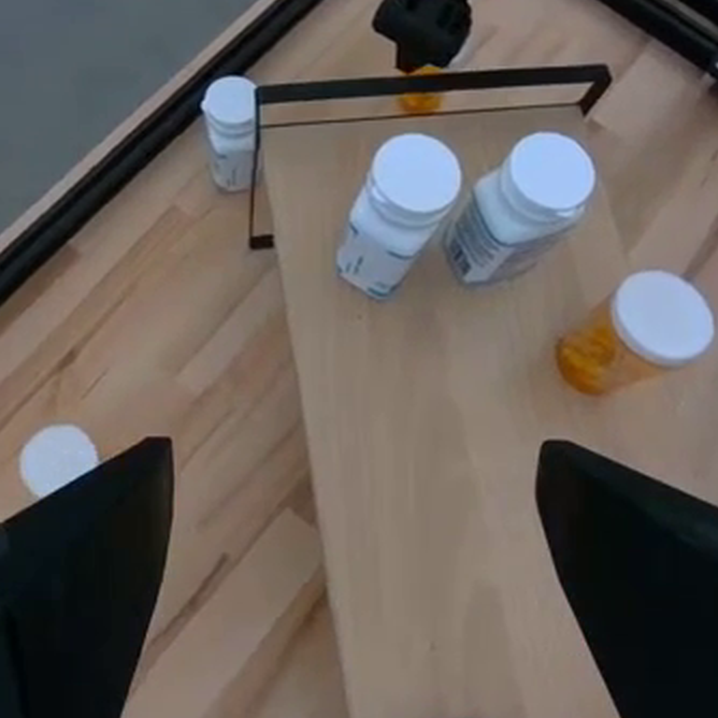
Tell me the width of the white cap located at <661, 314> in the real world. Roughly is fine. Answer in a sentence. To fit around the white cap located at <661, 314>, the fingers should spread 4 cm.
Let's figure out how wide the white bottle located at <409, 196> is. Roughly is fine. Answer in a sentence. The span of the white bottle located at <409, 196> from edge to edge is 4 cm.
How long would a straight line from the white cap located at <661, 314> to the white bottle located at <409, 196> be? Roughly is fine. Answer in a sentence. Measured in 3D, the distance from the white cap located at <661, 314> to the white bottle located at <409, 196> is 12 cm.
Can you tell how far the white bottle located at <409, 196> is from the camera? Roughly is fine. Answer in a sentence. In camera coordinates, the white bottle located at <409, 196> has a depth of 30 cm.
